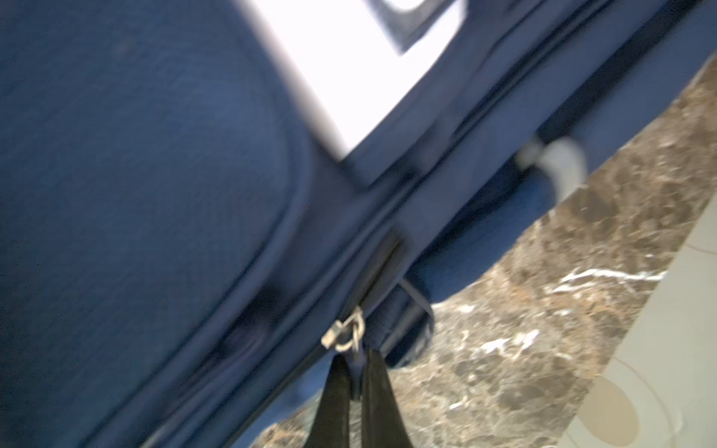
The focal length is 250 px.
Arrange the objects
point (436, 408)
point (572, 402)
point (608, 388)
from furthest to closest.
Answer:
point (608, 388) > point (572, 402) > point (436, 408)

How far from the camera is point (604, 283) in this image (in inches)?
7.32

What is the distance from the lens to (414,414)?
19.4 centimetres

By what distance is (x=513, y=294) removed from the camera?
175mm

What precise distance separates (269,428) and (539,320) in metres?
0.207

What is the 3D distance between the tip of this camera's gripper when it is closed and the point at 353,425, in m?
0.088

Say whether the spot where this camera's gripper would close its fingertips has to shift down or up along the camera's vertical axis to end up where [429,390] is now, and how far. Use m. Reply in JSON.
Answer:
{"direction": "down", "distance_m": 0.067}

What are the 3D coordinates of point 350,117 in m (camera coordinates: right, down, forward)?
(-0.002, -0.028, 0.071)

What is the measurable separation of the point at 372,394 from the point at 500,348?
16.3 centimetres

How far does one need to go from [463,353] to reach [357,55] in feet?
0.629

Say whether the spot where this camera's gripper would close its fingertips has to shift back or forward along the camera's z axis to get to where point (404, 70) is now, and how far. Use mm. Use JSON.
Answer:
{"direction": "back", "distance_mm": 21}

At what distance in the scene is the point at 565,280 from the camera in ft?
0.588

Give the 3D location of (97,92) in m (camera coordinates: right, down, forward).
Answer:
(-0.051, -0.024, 0.050)

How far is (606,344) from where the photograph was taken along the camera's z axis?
8.11 inches

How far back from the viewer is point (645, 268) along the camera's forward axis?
0.188 m

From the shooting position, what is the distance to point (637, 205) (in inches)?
6.70

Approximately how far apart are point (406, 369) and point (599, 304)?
15.6 cm

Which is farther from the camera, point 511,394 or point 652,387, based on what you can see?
point 652,387

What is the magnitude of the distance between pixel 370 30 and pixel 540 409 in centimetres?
29.4

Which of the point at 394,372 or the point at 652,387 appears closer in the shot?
the point at 394,372

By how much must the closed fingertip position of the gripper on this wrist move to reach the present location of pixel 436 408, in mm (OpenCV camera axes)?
(62, 84, 101)

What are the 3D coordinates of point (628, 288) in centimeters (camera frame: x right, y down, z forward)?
(20.8, 4.6, 19.1)

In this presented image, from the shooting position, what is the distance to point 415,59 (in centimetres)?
7.4

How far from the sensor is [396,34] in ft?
0.233

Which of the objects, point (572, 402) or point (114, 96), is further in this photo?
point (572, 402)

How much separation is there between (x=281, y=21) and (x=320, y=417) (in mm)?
90

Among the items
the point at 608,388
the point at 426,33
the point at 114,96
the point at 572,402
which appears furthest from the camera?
the point at 608,388
